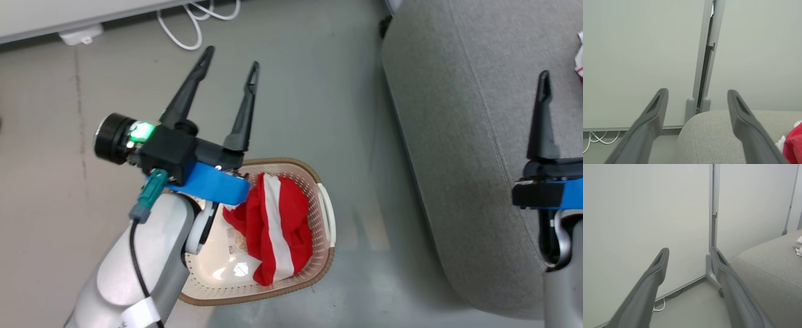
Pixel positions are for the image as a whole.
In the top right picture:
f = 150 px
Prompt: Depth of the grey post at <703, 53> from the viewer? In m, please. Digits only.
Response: 0.640

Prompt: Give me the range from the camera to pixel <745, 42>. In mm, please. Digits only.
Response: 646

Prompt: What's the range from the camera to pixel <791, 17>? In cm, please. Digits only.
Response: 63.0

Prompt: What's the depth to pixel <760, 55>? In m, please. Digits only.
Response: 0.683

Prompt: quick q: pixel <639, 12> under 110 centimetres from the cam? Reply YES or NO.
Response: YES.

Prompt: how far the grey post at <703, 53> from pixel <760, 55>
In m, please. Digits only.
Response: 0.272

